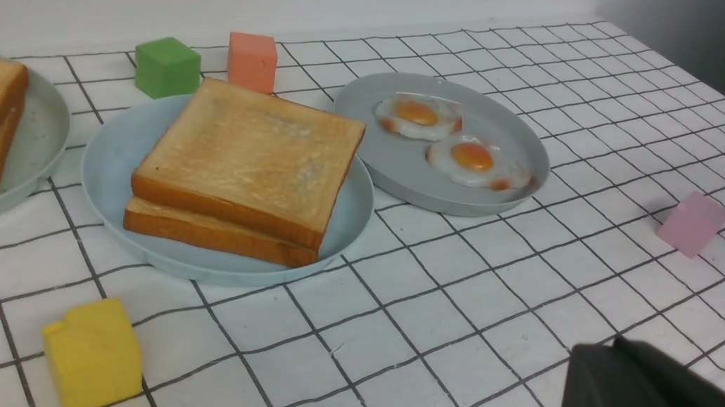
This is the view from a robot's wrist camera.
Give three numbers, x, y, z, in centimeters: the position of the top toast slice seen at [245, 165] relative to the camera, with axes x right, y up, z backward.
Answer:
[-7.4, 4.2, -39.6]
